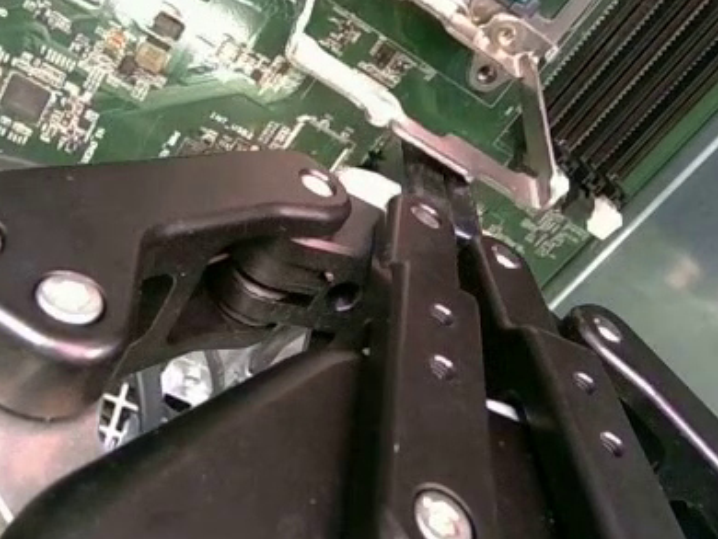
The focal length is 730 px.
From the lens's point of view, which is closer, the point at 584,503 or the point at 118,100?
the point at 584,503

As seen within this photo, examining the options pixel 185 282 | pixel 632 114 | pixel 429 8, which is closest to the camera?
pixel 185 282

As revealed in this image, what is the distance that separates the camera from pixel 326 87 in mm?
195

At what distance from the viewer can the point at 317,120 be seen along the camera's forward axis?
20.1cm

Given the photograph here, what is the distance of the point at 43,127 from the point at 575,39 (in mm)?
146

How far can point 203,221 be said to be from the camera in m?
0.093

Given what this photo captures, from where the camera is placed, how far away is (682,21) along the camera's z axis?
7.33 inches

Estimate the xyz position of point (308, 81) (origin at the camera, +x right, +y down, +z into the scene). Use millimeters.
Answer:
(-14, -51, 194)

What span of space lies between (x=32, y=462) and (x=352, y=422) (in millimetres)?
31

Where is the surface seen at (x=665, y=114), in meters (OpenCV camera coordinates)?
(0.086, -0.043, 0.201)

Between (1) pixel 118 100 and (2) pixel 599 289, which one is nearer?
(1) pixel 118 100

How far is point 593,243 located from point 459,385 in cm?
15.9

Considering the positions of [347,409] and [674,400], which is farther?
[674,400]

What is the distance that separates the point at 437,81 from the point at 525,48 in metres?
0.025

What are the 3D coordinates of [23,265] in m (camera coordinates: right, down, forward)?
(-0.032, 0.000, 0.070)

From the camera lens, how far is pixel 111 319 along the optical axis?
71 millimetres

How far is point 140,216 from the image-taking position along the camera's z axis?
86mm

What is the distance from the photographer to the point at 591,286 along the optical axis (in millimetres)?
223

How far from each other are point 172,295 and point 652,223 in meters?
0.158

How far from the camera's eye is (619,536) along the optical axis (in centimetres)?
7.2

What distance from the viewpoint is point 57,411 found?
0.071 metres

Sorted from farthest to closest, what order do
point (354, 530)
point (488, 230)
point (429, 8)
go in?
1. point (488, 230)
2. point (429, 8)
3. point (354, 530)

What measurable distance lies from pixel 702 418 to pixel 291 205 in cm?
6.9
